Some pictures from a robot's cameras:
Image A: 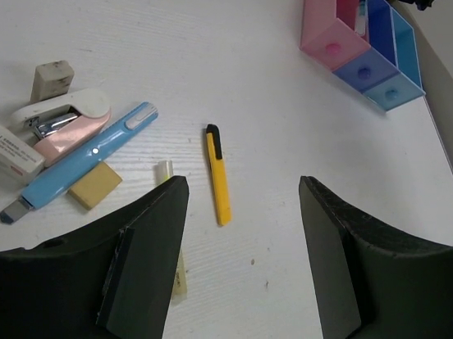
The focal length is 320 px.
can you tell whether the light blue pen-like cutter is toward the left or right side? left
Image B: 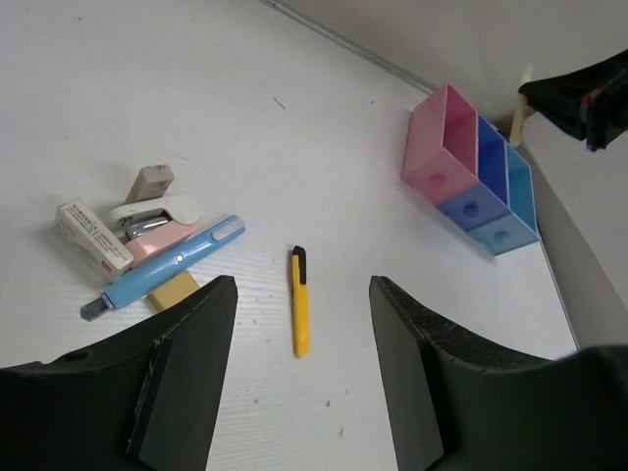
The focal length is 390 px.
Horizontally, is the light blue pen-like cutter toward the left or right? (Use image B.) left
